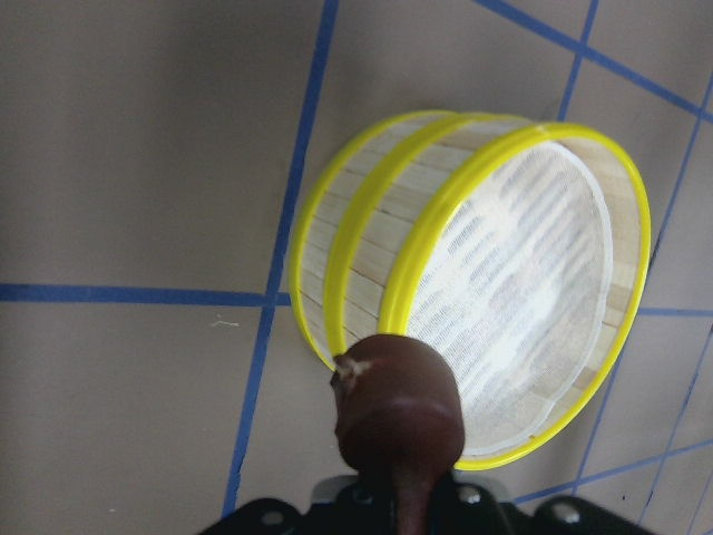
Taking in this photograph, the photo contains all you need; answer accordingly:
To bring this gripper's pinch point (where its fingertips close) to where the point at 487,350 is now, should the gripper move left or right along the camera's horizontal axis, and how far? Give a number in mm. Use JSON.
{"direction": "right", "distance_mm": 75}

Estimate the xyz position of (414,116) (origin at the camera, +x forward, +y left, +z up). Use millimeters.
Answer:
(355, -37, 103)

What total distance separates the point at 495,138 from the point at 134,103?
0.193 metres

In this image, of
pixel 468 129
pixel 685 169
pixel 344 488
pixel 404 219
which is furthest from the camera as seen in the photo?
pixel 685 169

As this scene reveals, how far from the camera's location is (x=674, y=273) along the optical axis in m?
0.650

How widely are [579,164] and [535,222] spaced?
0.047 meters

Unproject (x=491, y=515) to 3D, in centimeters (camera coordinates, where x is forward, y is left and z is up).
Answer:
(10.7, -2.7, -5.2)

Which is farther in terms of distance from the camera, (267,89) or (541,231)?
(541,231)

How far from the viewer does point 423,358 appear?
0.149 m

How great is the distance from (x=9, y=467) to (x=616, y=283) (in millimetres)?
411

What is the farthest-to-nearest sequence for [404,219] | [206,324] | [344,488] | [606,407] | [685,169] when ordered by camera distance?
[606,407]
[685,169]
[206,324]
[404,219]
[344,488]

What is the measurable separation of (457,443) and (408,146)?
0.202 m

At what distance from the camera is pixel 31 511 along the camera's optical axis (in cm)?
30.8

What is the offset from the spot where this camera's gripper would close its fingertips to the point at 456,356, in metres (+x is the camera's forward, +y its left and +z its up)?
(0.180, -0.051, -0.001)

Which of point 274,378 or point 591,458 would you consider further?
point 591,458

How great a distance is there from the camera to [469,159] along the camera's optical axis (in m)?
0.264

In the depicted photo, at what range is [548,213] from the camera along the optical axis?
13.66 inches

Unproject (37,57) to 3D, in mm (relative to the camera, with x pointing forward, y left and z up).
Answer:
(248, 157, 101)

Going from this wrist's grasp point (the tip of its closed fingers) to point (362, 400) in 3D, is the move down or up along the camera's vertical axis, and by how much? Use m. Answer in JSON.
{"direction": "up", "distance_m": 0.023}

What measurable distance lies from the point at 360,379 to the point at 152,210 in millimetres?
207

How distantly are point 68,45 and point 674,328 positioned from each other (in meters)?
0.743

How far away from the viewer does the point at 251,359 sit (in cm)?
35.8

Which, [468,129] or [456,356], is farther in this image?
[456,356]

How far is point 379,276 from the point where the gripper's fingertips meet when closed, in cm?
12.0

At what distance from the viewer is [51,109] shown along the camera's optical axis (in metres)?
0.257

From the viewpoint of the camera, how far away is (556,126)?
286mm

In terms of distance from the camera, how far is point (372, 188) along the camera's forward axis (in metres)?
0.296
